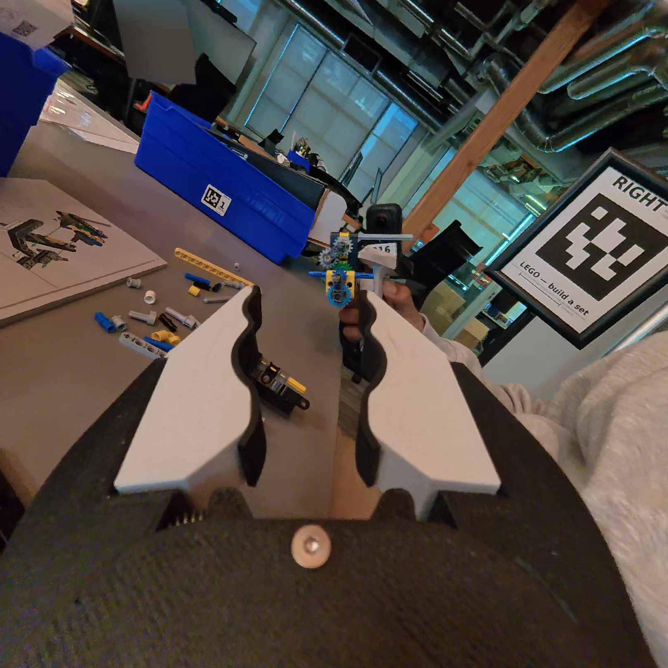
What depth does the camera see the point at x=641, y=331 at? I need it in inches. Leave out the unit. 96.6
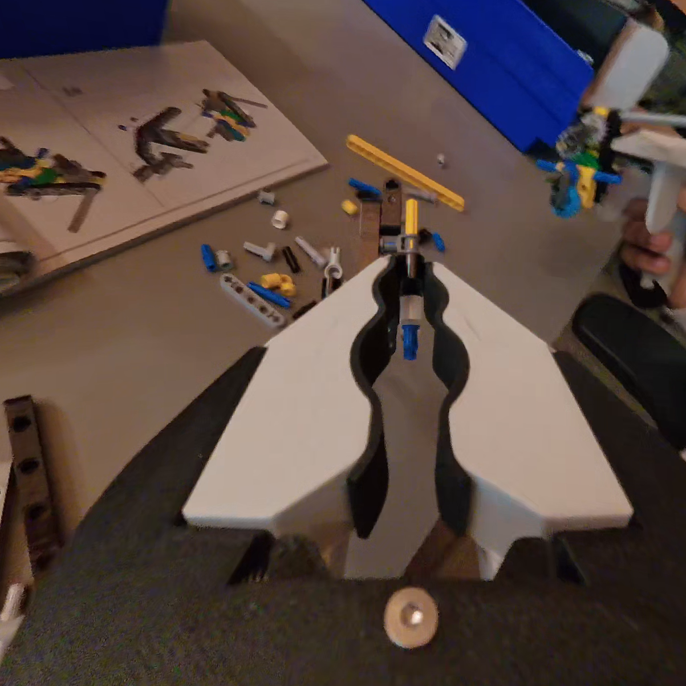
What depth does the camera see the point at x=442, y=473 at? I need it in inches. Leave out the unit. 3.1
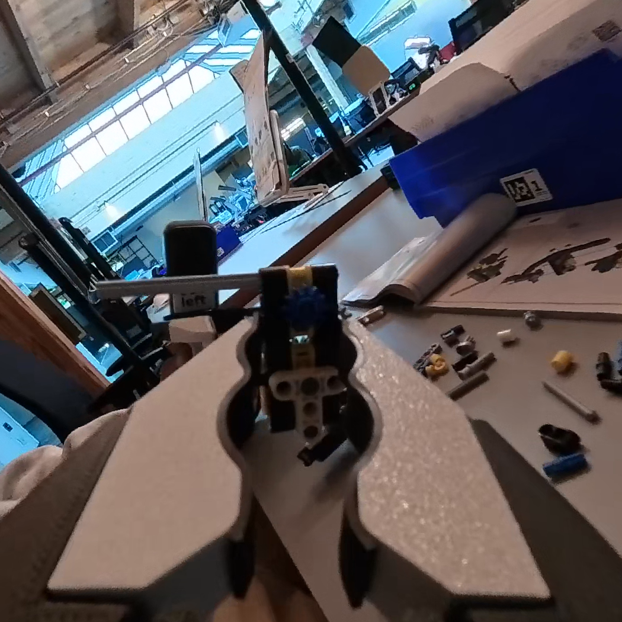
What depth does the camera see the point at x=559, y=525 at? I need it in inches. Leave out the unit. 2.7
